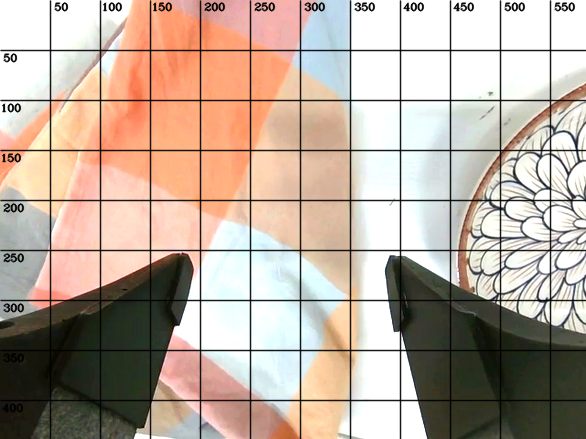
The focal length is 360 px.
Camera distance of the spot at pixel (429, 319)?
0.106 m
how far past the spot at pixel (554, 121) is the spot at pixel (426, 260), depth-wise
0.040 m
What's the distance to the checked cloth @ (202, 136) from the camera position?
0.224 m
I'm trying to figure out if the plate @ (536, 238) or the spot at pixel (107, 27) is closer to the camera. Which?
the spot at pixel (107, 27)
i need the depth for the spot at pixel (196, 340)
0.278 m
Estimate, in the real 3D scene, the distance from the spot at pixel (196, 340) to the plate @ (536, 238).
0.259 m
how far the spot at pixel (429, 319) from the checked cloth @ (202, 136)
0.174 m
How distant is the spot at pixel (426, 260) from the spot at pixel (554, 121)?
0.117 m
